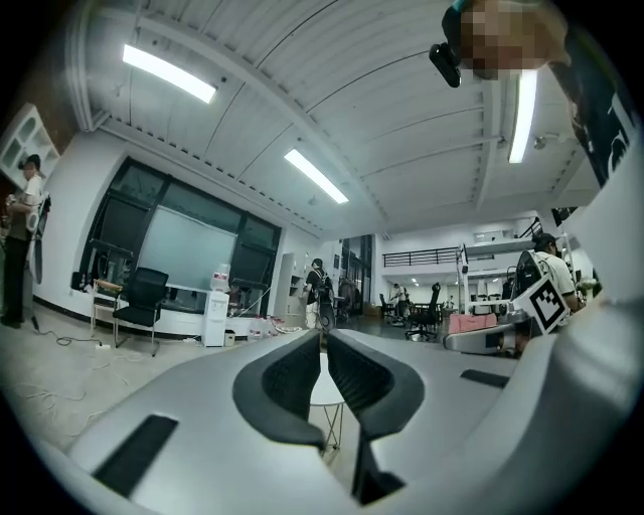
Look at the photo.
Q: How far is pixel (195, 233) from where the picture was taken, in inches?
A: roughly 89.0 inches
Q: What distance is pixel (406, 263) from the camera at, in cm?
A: roughly 525.8 centimeters
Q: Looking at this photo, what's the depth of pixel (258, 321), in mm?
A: roughly 2503 millimeters
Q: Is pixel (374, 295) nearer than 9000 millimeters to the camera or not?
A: yes
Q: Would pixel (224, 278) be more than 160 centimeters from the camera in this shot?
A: yes
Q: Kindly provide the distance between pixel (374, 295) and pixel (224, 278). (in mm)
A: roughly 4615 millimeters
